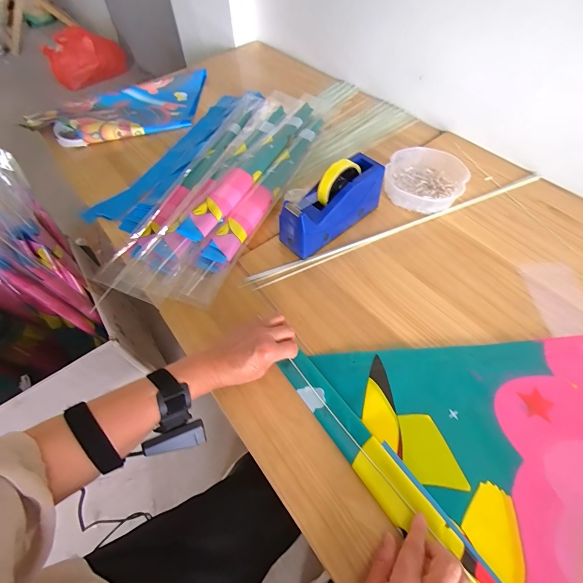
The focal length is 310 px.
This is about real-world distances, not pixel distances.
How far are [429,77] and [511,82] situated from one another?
17.4 centimetres

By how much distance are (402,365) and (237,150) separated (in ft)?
1.89

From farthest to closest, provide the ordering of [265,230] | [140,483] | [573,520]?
[140,483], [265,230], [573,520]

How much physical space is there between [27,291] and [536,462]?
2.547 feet

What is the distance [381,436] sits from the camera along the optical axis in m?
0.40

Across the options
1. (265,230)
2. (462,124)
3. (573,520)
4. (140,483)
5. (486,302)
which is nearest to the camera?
(573,520)

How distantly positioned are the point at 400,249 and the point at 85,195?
0.94 meters

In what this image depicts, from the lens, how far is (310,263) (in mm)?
557

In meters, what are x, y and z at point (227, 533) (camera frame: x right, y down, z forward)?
(-0.074, 0.281, 0.363)

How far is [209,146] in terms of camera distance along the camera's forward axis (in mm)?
758

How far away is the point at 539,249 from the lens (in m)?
0.56

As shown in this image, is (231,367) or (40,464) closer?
(40,464)

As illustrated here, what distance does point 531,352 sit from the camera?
451 millimetres

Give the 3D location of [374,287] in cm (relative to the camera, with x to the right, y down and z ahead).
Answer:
(14.0, -0.8, 52.9)

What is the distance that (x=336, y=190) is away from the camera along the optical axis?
0.54 m

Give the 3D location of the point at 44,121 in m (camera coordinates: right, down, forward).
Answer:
(-0.659, -0.454, 0.835)

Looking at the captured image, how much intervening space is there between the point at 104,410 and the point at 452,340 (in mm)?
469

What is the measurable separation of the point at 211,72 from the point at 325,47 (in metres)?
0.58

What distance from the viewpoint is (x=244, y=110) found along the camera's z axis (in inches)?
32.85

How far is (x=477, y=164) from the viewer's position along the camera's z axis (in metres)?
0.70

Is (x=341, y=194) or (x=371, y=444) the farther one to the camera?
(x=341, y=194)

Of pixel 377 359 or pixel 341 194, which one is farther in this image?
pixel 341 194

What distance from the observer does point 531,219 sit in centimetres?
59.4
